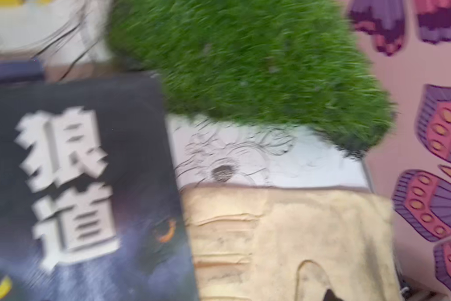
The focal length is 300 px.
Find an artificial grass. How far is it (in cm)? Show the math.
Position in the image: (229, 16)
Edges: (114, 4), (346, 23)
Apparent size = √((346 - 114)² + (23 - 4)²) = 233 px
Physical size ≈ 20.3 cm
Distance from the camera = focal length × physical size / apparent size = 300 × 20.3 / 233 = 26.1 cm
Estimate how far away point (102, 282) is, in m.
0.196
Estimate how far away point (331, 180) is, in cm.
31.6
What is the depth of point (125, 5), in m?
0.262
